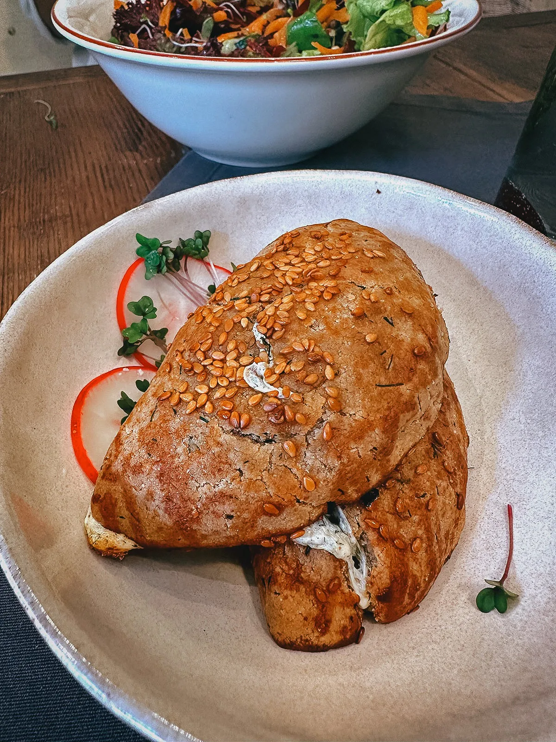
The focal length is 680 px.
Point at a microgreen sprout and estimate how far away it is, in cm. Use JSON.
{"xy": [498, 587], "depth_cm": 19.1}
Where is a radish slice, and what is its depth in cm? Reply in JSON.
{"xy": [101, 415], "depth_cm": 23.0}
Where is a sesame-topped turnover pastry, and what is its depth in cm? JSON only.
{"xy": [279, 398], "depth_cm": 18.5}
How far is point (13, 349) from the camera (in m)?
0.218
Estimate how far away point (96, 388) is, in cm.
23.6
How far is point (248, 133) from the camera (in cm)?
30.8
